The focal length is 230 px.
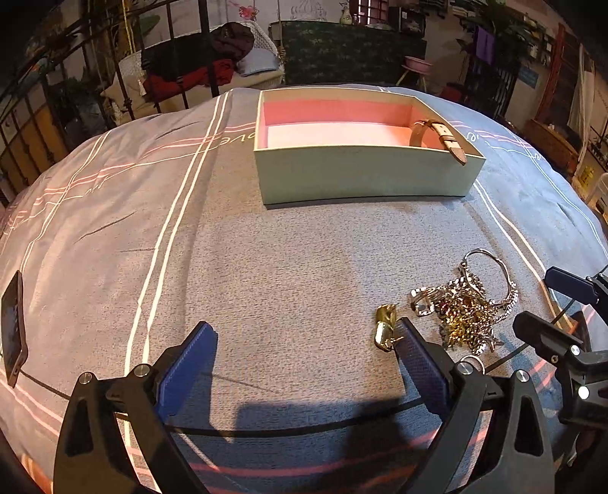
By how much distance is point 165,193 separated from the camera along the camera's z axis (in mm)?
206

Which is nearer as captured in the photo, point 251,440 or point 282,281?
point 251,440

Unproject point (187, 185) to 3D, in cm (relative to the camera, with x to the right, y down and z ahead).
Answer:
(-12.0, -7.3, 21.3)

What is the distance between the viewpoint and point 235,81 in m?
1.036

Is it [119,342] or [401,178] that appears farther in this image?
[401,178]

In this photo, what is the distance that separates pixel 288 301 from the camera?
0.418 feet

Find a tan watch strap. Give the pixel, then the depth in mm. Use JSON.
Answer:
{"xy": [448, 140], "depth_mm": 146}

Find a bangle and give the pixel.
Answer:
[467, 304]

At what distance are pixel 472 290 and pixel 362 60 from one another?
2818 millimetres

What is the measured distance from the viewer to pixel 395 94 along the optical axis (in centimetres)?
22.7

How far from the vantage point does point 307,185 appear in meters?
0.165

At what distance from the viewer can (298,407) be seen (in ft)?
0.297

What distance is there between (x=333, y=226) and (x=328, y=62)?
8.453ft

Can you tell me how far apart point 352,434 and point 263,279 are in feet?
0.321

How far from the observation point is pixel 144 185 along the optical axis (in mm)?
218

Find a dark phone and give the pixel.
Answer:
(13, 327)

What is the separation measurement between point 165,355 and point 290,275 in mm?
83

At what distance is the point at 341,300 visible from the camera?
0.126m

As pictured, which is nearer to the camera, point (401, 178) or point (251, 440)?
point (251, 440)

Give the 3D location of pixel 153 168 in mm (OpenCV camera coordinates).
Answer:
(-194, -113, 240)
